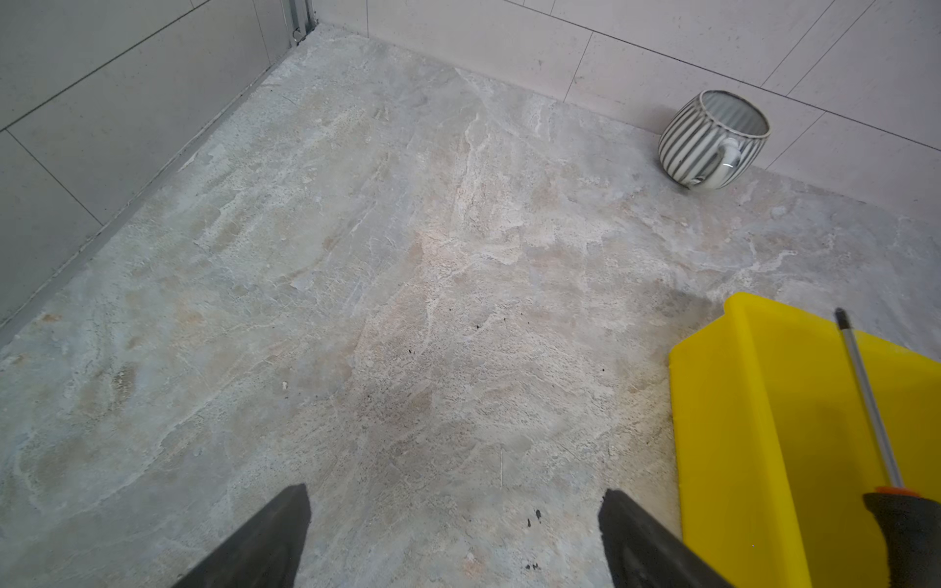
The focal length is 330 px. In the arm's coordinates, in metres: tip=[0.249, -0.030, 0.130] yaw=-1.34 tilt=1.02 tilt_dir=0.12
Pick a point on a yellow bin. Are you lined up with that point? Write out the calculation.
Yellow bin: at (779, 464)
Spot straight below the gripper: (419, 510)
Error right in the image ≈ 0.186 m
Error up in the image ≈ 0.017 m
Image right, in the arm's axes = (cos(yaw), sin(yaw)) = (cos(-1.34), sin(-1.34)) = (0.229, -0.973)
Image up, in the arm's axes = (-sin(yaw), cos(yaw)) = (0.973, 0.229)
Move = error right × image right + error up × image up = 0.186 × (0.229, -0.973) + 0.017 × (0.973, 0.229) = (0.059, -0.177) m
New position = tip + move = (0.249, -0.030) + (0.059, -0.177) = (0.308, -0.207) m
Distance to move = √(0.059² + (-0.177)²) = 0.187 m
Lined up (within 0.02 m)? 0.187 ≥ 0.02, so no
